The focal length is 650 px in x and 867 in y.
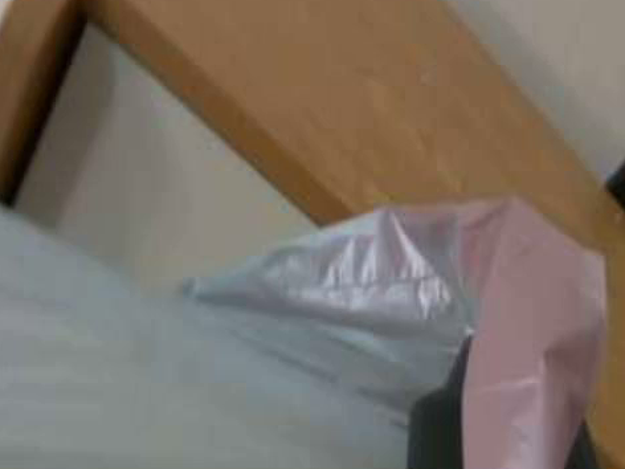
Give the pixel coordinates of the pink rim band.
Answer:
(523,362)

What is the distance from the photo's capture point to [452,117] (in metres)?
0.40

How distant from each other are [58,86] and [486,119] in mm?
282

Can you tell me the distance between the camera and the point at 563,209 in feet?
1.47

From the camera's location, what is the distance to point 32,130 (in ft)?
0.85

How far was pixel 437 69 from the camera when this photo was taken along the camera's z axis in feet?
1.41

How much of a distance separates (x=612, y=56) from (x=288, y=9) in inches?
14.93

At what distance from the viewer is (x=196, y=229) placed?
0.906 ft

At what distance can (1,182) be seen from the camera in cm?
26.3

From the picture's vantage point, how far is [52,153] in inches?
10.54

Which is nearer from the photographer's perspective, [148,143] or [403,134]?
[148,143]

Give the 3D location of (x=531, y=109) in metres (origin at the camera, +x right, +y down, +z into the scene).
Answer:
(0.192, -0.083, 0.549)

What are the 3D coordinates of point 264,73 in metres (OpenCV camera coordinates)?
(-0.018, -0.048, 0.274)

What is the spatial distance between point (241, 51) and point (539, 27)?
15.20 inches

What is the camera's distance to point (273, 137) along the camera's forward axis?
0.834 ft

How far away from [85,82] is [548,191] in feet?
1.04
